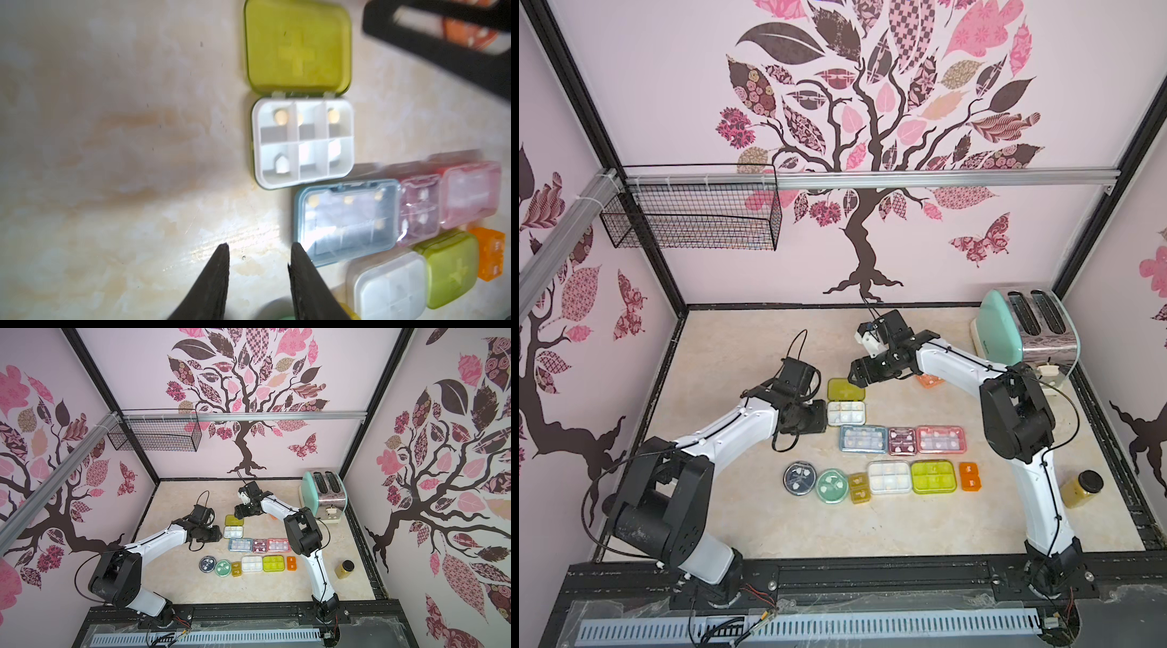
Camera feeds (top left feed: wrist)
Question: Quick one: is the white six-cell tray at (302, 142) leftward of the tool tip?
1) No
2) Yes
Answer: 1

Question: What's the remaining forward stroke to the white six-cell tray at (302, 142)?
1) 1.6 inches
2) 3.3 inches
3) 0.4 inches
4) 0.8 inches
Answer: 2

